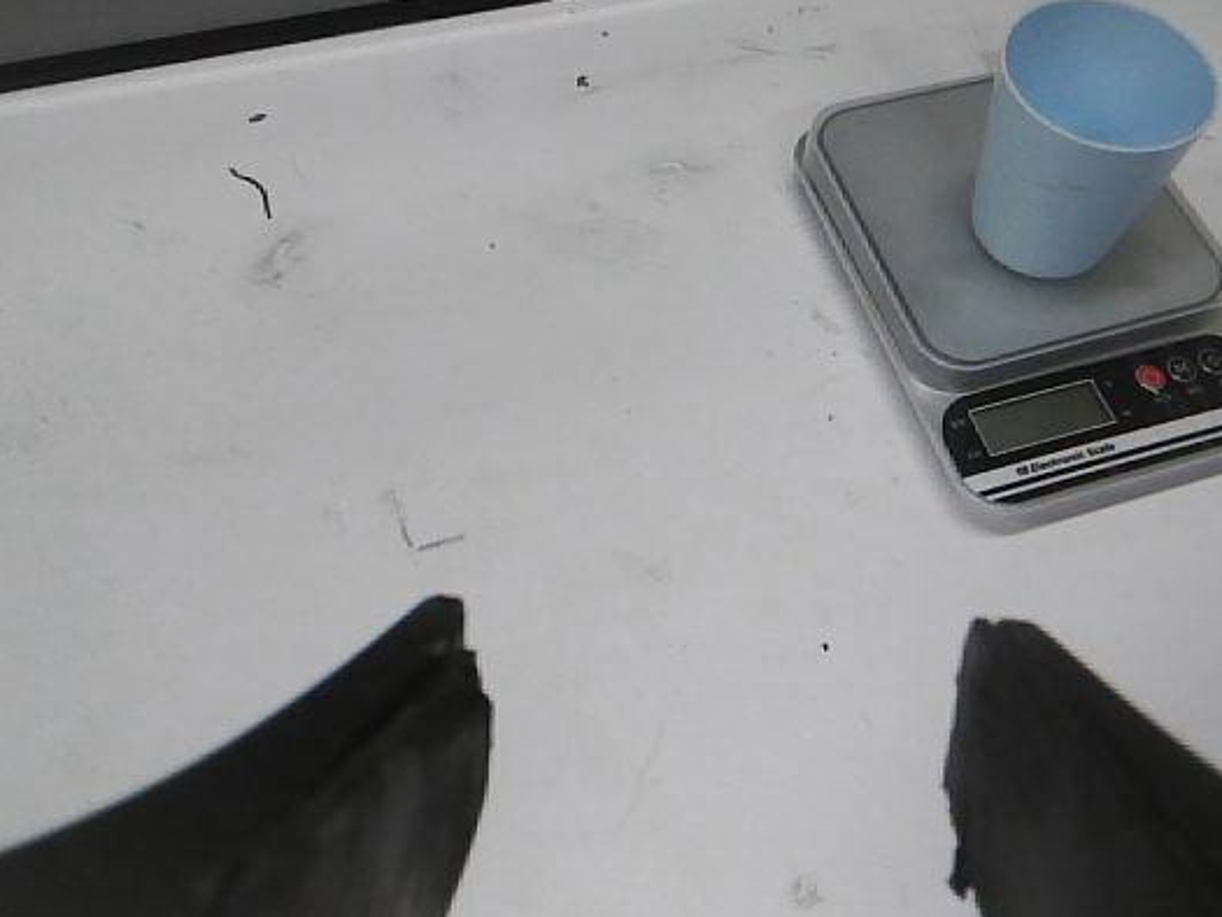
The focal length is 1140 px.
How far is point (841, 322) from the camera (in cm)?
48.0
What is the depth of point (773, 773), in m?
0.376
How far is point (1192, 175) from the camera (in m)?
0.543
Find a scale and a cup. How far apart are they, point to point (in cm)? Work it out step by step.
Scale: at (1064, 396), depth ~ 44.0 cm
Cup: at (1102, 91), depth ~ 43.4 cm
Offset across the image ~ 11.6 cm
Depth offset = 44.0 - 43.4 = 0.6 cm
Straight-line distance = sqrt(offset across the image**2 + depth offset**2) = sqrt(11.6**2 + 0.6**2) = 11.6 cm
